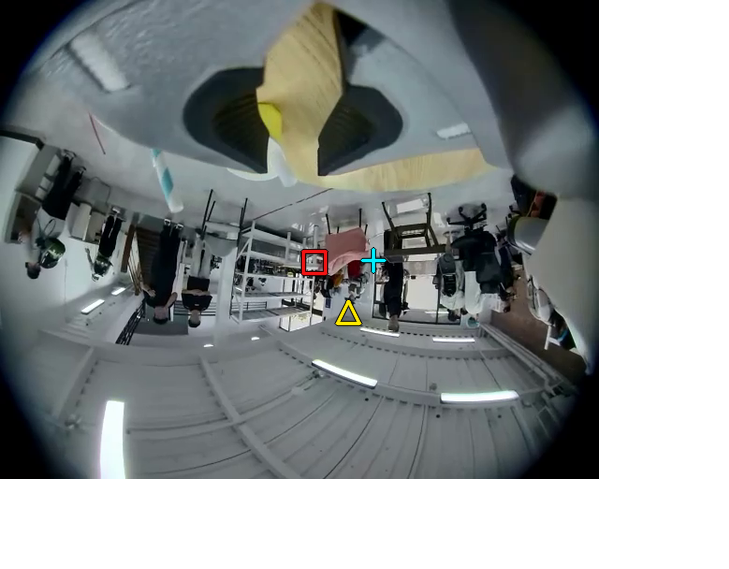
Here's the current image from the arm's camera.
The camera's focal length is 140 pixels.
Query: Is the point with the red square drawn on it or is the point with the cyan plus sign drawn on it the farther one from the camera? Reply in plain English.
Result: The point with the cyan plus sign drawn on it is farther.
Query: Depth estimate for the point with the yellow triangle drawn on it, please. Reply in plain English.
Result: Roughly 5.60 m.
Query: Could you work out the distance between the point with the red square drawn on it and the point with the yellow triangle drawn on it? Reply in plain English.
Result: Somewhere around 4.59 m.
